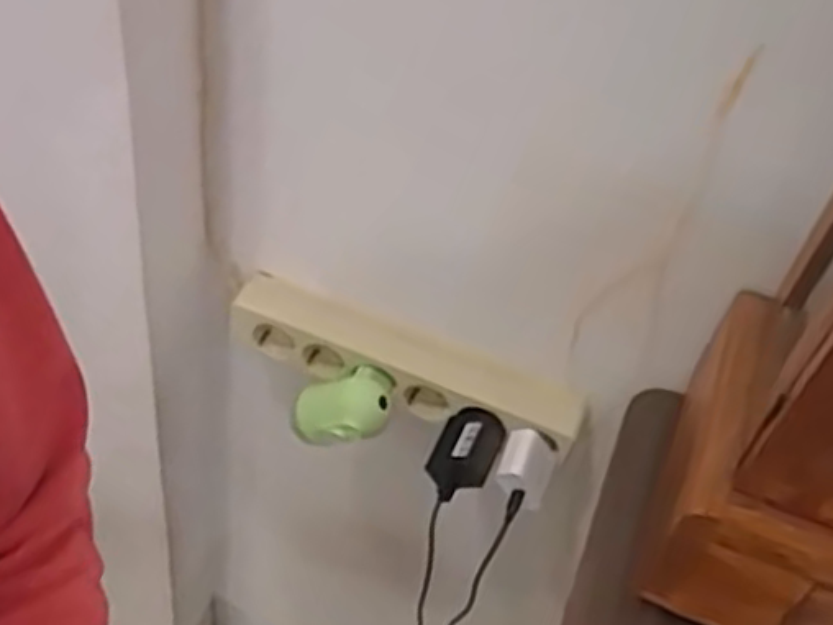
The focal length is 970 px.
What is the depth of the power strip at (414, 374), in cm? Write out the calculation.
Opposite edges: (231, 304), (578, 435)
Physical span ≈ 30.2 cm
Span in the image = sqrt((578 - 231)^2 + (435 - 304)^2) = 371 px
Distance from the camera = focal length * physical span / span in the image = 970 * 30.2 / 371 = 79.0 cm
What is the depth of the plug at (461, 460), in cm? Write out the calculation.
Opposite edges: (483, 408), (440, 501)
Physical span ≈ 7.7 cm
Span in the image = sqrt((483 - 440)^2 + (501 - 408)^2) = 102 px
Distance from the camera = focal length * physical span / span in the image = 970 * 7.7 / 102 = 73.2 cm
